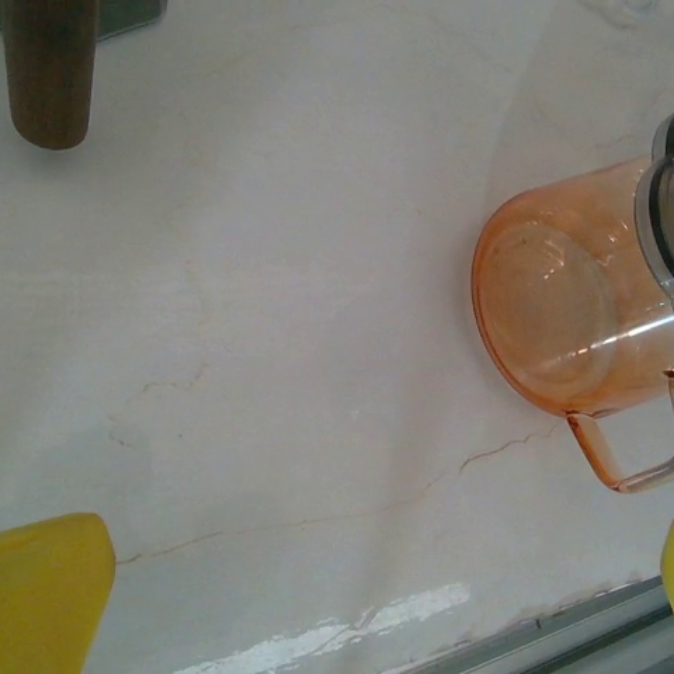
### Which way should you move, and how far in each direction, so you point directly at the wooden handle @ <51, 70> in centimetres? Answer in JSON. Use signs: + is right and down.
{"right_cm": -8.2, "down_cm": -7.3}

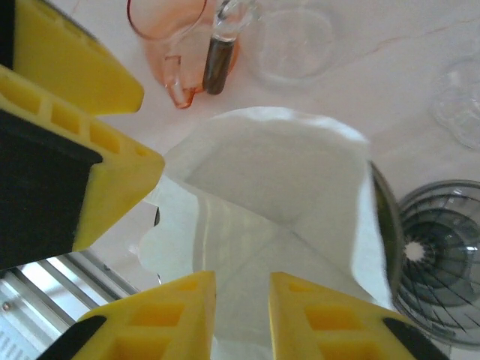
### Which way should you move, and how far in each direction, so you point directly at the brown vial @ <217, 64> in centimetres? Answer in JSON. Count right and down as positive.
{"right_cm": -2.2, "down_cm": -4.7}

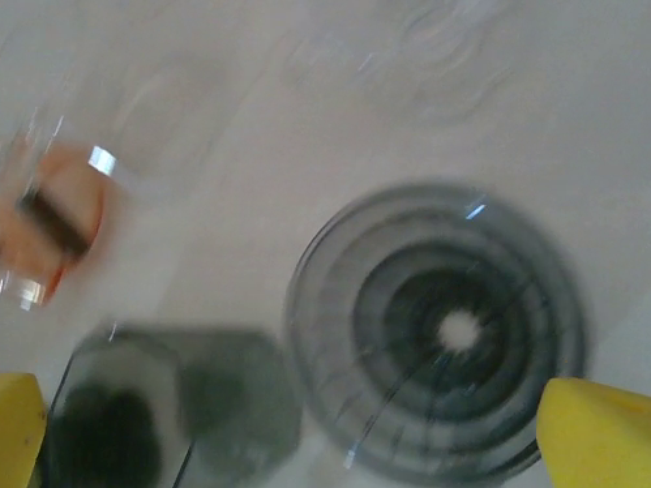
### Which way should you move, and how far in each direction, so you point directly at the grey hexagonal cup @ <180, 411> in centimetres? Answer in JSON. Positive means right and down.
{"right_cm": -4.1, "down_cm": 8.0}

